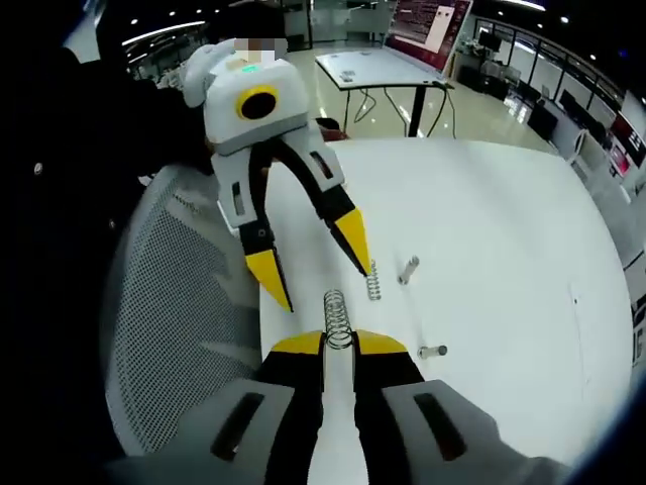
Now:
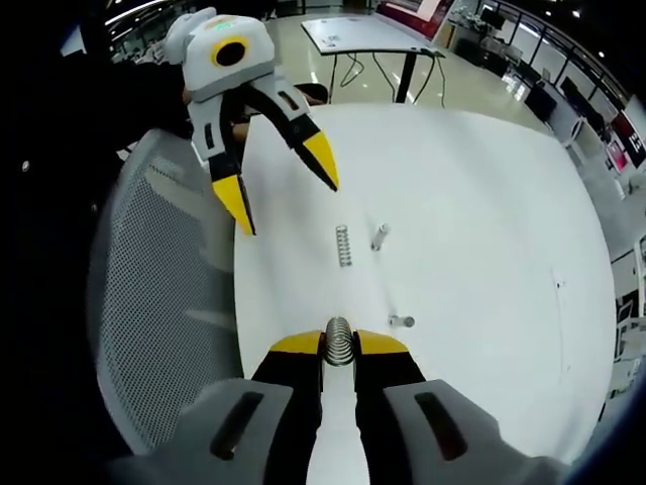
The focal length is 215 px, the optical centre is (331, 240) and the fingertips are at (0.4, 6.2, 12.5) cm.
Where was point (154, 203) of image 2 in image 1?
[177, 233]
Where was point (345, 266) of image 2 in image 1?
[374, 300]
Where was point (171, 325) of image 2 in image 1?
[192, 356]
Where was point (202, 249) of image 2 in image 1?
[226, 281]
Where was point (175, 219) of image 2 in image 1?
[197, 250]
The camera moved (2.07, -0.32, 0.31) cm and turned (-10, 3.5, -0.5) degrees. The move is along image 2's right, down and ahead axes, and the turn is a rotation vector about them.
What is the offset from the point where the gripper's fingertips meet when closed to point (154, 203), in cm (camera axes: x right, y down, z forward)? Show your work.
Match in image 1: (177, 233)
Lens distortion: too large to triangulate
Estimated depth ≈ 19.1 cm
Right of the camera ≈ -21.4 cm
Down from the camera ≈ -4.4 cm
From the fingertips = (right, down, depth) - fingertips = (-21.4, -4.4, 19.1) - (0.4, 6.2, 12.5) = (-21.8, -10.6, 6.6) cm
Is that point where the fingertips would close? no
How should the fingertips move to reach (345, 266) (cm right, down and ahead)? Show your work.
Match in image 1: (374, 300)
Lens distortion: too large to triangulate
Estimated depth ≈ 27.2 cm
Right of the camera = (x - centre x) · depth / focal length = (345 - 331) · 27.2 / 215 = 1.8 cm
Down from the camera = (y - centre y) · depth / focal length = (266 - 240) · 27.2 / 215 = 3.3 cm
From the fingertips = (right, down, depth) - fingertips = (1.8, 3.3, 27.2) - (0.4, 6.2, 12.5) = (1.4, -2.9, 14.7) cm
Is that point where the fingertips would close? no
